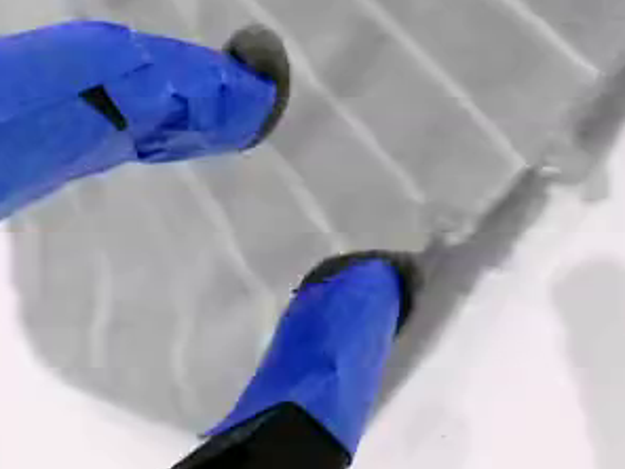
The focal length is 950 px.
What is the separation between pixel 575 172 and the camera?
0.628ft

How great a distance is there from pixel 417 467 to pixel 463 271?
0.146 ft

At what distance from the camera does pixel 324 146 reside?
0.23 metres

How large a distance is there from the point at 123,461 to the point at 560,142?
0.16m

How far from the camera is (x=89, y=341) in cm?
30.3

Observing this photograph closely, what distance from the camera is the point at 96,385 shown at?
300mm

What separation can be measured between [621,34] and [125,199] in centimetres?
16.2

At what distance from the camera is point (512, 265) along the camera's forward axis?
0.20m

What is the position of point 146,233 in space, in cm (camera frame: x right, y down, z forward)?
(-4.6, -0.1, 28.3)

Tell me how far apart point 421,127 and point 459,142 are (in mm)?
11

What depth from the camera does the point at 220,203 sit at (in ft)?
0.85

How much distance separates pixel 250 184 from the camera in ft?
0.83

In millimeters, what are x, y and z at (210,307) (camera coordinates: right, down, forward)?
(-26, 19, 259)

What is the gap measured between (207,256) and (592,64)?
12.0 centimetres

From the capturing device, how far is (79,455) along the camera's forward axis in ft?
1.00

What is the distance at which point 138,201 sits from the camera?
0.940 feet

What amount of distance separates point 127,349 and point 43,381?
2.02 inches

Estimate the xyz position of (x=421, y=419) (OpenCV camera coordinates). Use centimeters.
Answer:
(2.4, 4.1, 21.4)
